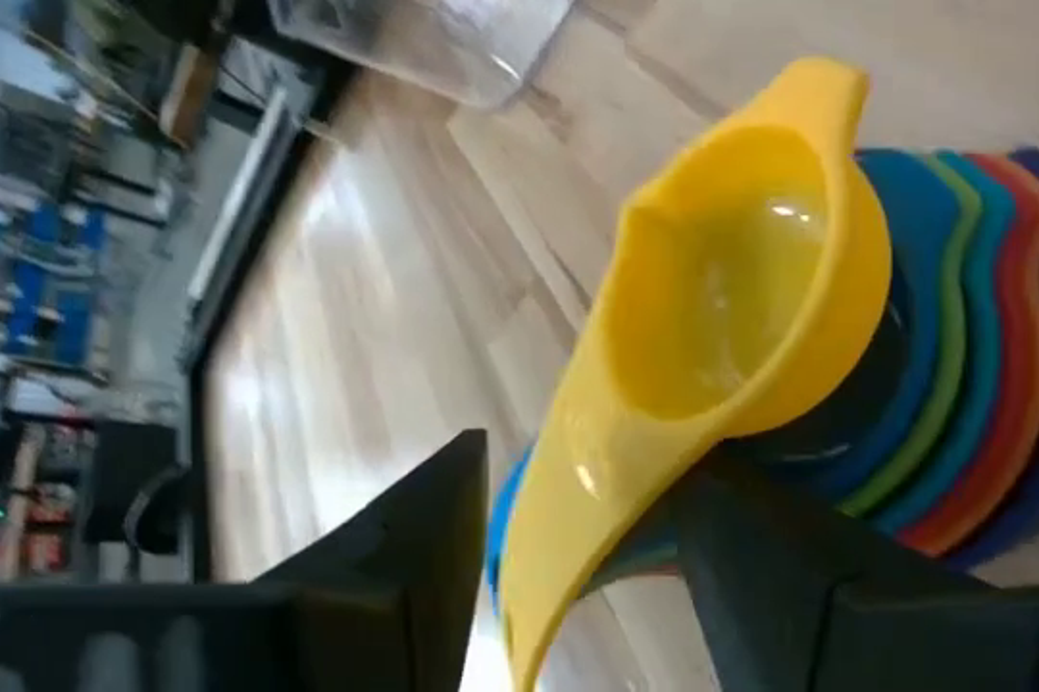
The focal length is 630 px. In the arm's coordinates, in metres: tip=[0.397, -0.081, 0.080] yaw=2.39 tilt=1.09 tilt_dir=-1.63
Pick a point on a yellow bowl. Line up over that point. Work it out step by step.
Yellow bowl: pixel (743, 291)
Where the gripper would land: (833, 509)
Error right in the image ≈ 0.027 m (measured in the arm's xy plane; from this camera angle, the point appears left of the landing spot)
Error up in the image ≈ 0.028 m
Image right, in the arm's axes = (cos(yaw), sin(yaw)) = (cos(2.39), sin(2.39)) = (-0.731, 0.683)
Image up, in the arm's axes = (-sin(yaw), cos(yaw)) = (-0.683, -0.731)
Move = error right × image right + error up × image up = 0.027 × (-0.731, 0.683) + 0.028 × (-0.683, -0.731) = (-0.039, -0.002) m
New position = tip + move = (0.397, -0.081) + (-0.039, -0.002) = (0.358, -0.083) m
Distance to move = √((-0.039)² + (-0.002)²) = 0.039 m
Lined up to begin with (within 0.02 m)? 0.039 ≥ 0.02, so no
